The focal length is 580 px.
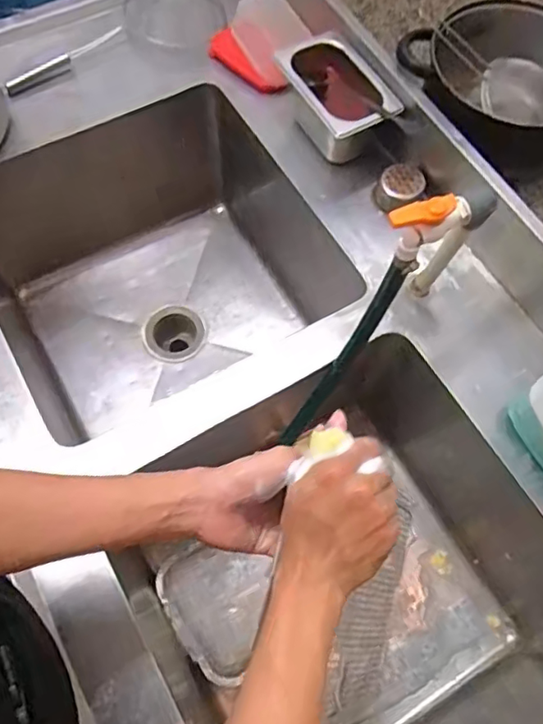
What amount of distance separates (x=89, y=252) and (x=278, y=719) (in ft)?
3.082

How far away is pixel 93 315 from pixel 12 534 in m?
0.730

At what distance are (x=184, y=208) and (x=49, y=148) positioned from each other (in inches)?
12.19

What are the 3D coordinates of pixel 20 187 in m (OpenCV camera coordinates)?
(-0.401, -0.278, 0.922)

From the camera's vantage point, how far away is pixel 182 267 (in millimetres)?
1156

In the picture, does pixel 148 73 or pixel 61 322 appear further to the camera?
pixel 61 322

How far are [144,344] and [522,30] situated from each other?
2.597 ft

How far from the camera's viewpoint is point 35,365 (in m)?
1.048

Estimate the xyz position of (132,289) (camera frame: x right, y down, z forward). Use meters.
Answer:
(-0.272, -0.142, 1.129)

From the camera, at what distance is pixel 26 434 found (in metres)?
0.695

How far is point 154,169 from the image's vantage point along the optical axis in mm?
1029

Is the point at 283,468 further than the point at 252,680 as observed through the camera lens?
Yes

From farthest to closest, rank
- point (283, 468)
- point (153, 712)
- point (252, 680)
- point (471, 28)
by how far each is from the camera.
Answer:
1. point (471, 28)
2. point (153, 712)
3. point (283, 468)
4. point (252, 680)

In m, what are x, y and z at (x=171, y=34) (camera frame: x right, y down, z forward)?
(-0.171, -0.559, 0.985)

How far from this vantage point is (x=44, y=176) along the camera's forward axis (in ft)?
3.034

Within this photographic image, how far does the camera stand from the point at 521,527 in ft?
3.177

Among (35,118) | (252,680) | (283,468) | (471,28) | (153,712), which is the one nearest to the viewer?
(252,680)

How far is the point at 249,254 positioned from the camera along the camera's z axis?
1159 millimetres

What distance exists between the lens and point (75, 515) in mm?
444

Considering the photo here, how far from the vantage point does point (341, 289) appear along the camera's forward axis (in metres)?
1.081

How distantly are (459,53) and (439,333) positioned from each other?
404mm

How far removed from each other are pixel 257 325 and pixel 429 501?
450 millimetres

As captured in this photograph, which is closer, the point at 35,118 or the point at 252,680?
the point at 252,680
